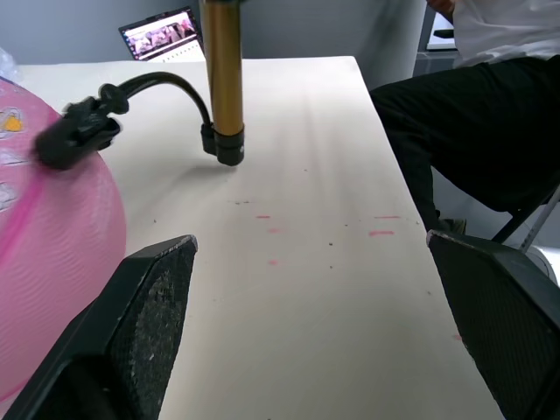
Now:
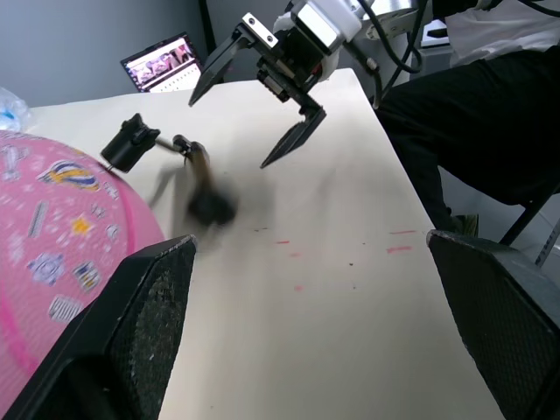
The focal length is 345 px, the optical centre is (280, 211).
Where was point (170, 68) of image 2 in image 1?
[170, 42]
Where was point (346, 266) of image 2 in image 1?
[326, 245]
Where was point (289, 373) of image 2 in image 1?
[253, 346]
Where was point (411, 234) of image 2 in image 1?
[395, 220]
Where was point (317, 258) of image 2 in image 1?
[296, 235]
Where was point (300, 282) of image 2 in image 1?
[276, 257]
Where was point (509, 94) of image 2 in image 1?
[509, 100]
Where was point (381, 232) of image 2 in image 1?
[365, 215]
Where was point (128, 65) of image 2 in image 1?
[126, 33]
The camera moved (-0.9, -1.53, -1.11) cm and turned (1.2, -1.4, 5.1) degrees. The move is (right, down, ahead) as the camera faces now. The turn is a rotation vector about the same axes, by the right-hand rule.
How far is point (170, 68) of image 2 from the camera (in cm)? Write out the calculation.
Match in image 1: (170, 42)
Lens distortion: small
Corrected for the turn = (170, 42) rotated by (-1.2, 1.4, -5.1) degrees = (166, 62)
Shift in y = 62 − 68 = -6 px, too small to triangulate
Estimated depth ≈ 105.2 cm
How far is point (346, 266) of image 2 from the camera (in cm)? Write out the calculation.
Match in image 1: (326, 245)
Lens distortion: small
Corrected for the turn = (326, 245) rotated by (-1.2, 1.4, -5.1) degrees = (338, 248)
Shift in y = 248 − 266 = -18 px
Pixels from centre = 248 − 211 = 37 px
Depth = (focal length × move down − pixels from centre × move ahead) / shift = (345 × (-1.53) − 37 × (-1.11)) / (-18) = (-527.85 − (-41.07)) / (-18) = -486.78 / (-18) = 27.0 cm
